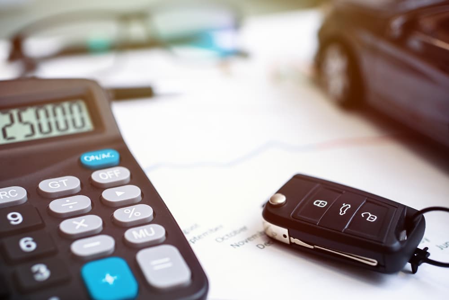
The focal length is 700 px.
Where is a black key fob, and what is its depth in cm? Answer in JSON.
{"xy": [343, 224], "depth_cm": 27.0}
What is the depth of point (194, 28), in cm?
53.7
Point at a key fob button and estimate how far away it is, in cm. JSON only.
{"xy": [371, 221], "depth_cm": 27.1}
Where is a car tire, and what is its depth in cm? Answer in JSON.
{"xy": [340, 74], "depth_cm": 41.6}
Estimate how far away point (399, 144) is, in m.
0.375
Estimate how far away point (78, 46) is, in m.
0.501
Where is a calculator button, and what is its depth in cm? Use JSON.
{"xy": [164, 266], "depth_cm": 24.9}
